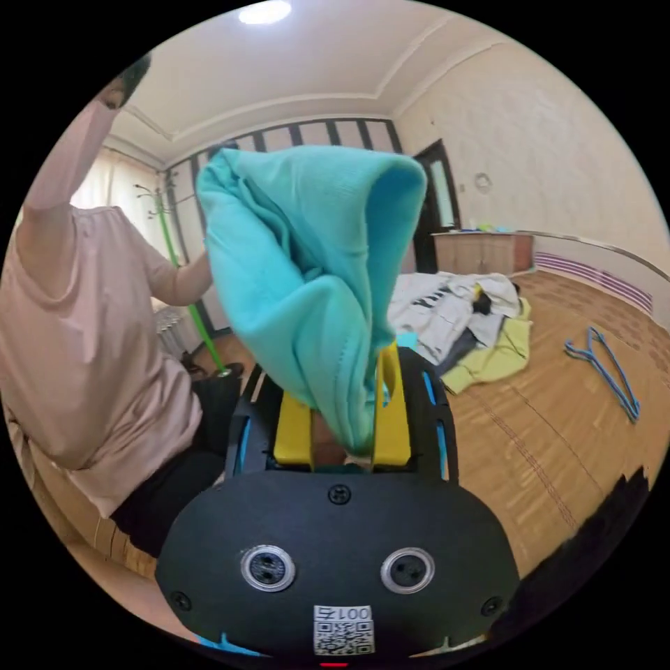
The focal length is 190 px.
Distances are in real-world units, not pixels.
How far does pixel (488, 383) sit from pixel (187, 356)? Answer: Roughly 2.23m
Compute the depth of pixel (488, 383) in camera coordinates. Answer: Roughly 0.34m
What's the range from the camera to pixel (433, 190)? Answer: Roughly 2.07m
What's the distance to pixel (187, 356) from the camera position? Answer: Roughly 1.63m
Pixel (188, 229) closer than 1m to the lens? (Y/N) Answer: N
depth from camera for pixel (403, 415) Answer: Roughly 0.07m
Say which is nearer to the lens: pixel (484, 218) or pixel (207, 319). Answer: Pixel (484, 218)
